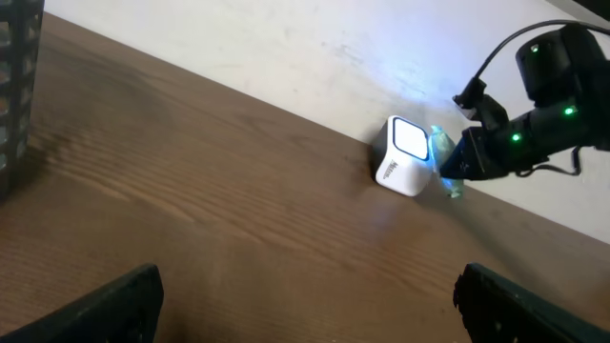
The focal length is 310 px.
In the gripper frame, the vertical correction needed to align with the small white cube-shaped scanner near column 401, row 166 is 14.0 centimeters down.
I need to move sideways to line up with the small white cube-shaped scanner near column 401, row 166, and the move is 15.3 centimeters right.
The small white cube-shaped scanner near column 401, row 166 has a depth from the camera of 50.2 centimeters.
